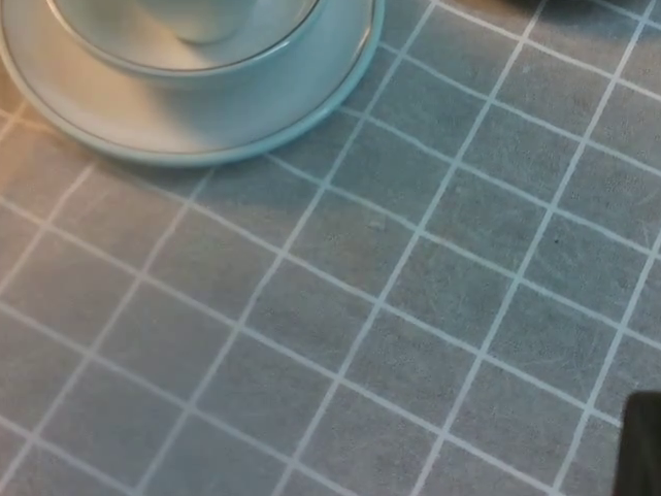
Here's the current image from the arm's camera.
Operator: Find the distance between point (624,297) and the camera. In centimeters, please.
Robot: 40.1
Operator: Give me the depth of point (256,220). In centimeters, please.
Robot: 41.6
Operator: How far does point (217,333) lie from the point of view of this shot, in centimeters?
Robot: 39.7
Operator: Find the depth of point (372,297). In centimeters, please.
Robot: 40.2
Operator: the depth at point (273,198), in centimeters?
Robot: 42.0
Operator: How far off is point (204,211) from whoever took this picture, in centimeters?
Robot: 41.8
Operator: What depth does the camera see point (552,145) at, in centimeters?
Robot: 42.9
